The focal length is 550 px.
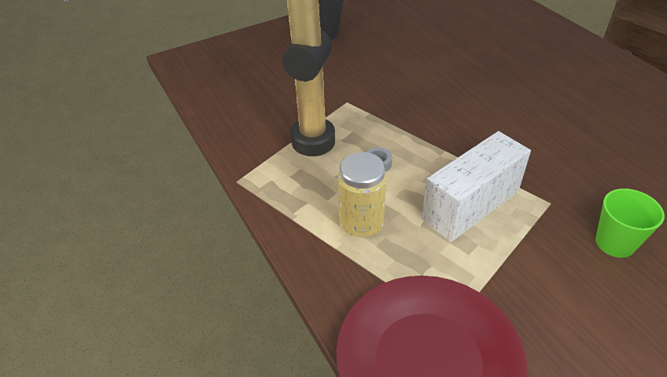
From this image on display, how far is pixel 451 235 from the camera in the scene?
0.849 metres

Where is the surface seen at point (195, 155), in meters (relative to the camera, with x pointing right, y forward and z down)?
(-0.550, 2.191, -0.130)

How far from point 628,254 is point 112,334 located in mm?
1408

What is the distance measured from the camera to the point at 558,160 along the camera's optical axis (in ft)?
3.248

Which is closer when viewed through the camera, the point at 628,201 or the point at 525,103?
the point at 628,201

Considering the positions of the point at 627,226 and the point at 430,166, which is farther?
the point at 430,166

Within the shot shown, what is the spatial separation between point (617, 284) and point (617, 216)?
0.114 metres

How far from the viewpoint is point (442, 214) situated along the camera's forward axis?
84.2 cm

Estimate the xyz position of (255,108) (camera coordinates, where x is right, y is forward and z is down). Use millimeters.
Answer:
(-160, 1121, -163)

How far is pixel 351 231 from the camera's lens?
0.862m

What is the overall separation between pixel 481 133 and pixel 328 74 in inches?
14.24

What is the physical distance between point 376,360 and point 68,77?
242.3 centimetres

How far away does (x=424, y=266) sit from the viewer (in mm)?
830

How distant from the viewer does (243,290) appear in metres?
1.732

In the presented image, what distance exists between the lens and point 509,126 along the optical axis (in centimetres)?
106.2

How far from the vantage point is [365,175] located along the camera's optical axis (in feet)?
2.601

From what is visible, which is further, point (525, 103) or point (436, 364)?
point (525, 103)
